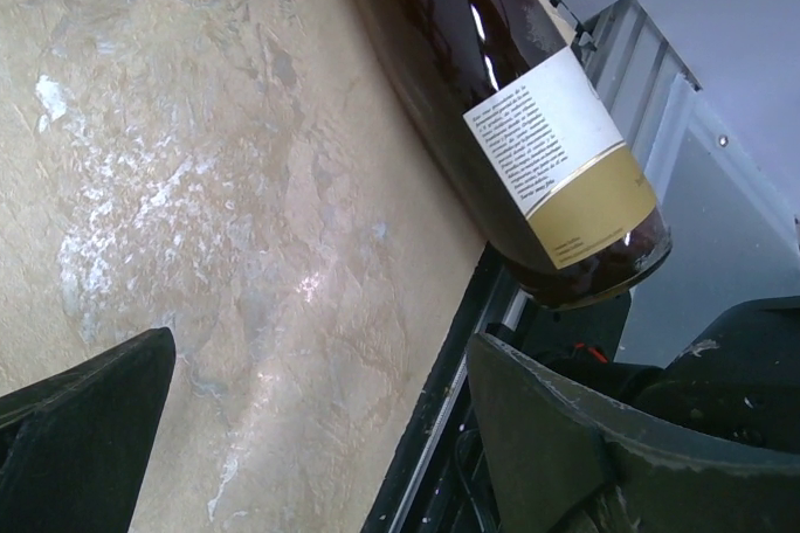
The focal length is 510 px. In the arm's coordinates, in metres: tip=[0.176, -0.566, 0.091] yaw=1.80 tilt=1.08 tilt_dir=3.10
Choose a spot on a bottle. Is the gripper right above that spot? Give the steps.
Bottle: pixel (515, 126)
Where the gripper would land: (247, 343)
Offset right in the image: about 0.091 m
Offset up in the image: about 0.090 m
Image right, in the arm's axes = (cos(yaw), sin(yaw)) = (cos(1.80), sin(1.80)) = (-0.227, 0.974)
Image up, in the arm's axes = (-sin(yaw), cos(yaw)) = (-0.974, -0.227)
Move = offset right * image right + offset up * image up = 0.091 * (-0.227, 0.974) + 0.090 * (-0.974, -0.227) = (-0.108, 0.068) m
Goal = tip + move = (0.176, -0.566) + (-0.108, 0.068) = (0.068, -0.498) m
Distance to move = sqrt((-0.108)^2 + 0.068^2) = 0.128 m
Lined up (within 0.02 m)? 0.128 >= 0.02, so no
